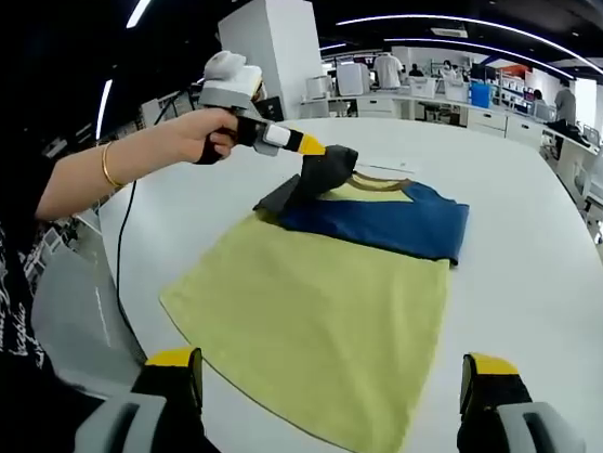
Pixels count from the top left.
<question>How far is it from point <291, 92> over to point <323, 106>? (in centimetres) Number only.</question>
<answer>58.7</answer>
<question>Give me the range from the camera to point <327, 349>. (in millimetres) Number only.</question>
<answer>194</answer>
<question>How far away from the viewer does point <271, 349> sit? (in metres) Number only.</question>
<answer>0.205</answer>
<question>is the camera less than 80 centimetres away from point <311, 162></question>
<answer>yes</answer>
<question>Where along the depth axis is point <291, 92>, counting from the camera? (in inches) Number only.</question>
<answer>102.2</answer>
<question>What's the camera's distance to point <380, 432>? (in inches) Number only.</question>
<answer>4.6</answer>
